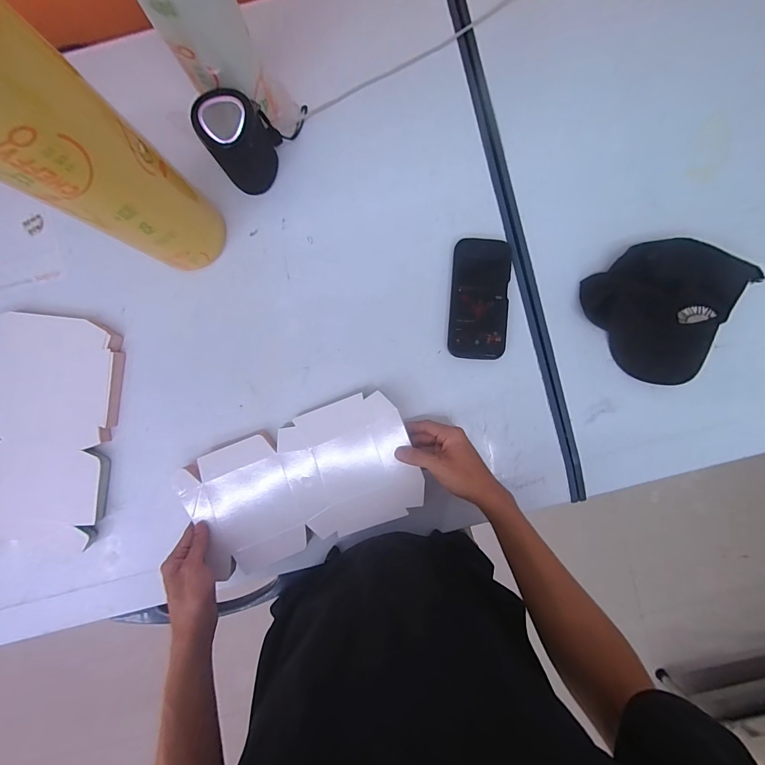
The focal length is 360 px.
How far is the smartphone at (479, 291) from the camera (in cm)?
51.5
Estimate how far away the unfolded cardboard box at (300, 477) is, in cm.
51.3
